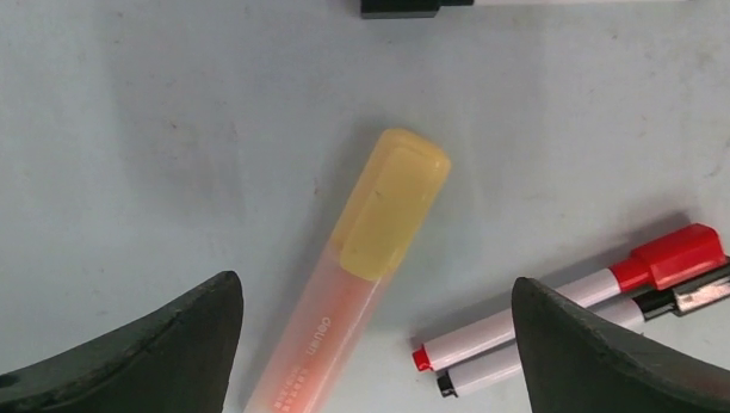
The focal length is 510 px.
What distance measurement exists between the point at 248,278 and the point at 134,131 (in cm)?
6.0

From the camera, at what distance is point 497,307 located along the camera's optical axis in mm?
174

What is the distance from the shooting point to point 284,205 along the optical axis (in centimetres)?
17.0

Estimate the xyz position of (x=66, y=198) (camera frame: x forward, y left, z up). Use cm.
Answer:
(17.1, 9.8, 0.2)

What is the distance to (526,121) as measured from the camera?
0.541 ft

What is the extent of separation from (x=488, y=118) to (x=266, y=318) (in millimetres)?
100

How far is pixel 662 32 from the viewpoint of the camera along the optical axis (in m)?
0.160

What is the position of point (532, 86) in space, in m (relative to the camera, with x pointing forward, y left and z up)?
(0.163, -0.053, 0.038)

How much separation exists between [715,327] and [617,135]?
0.079 meters

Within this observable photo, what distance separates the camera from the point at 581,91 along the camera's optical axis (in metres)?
0.163

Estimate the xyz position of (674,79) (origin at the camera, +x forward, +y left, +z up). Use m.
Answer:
(0.162, -0.099, 0.041)

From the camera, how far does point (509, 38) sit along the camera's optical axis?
0.528 ft

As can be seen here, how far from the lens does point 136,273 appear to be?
0.175 meters

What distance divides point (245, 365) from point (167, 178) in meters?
0.070

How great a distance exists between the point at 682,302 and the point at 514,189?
65 millimetres

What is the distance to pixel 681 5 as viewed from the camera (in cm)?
15.8

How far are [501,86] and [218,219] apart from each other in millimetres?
101

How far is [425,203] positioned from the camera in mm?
157
